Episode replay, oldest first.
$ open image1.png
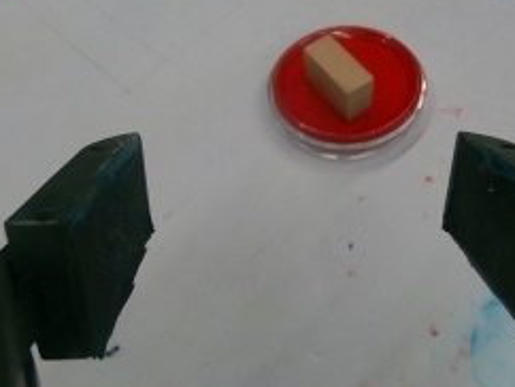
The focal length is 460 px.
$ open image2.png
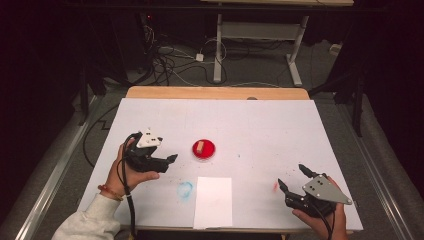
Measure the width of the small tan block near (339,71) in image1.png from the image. About 2.2 centimetres.
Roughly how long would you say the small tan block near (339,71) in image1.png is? About 4.1 centimetres.
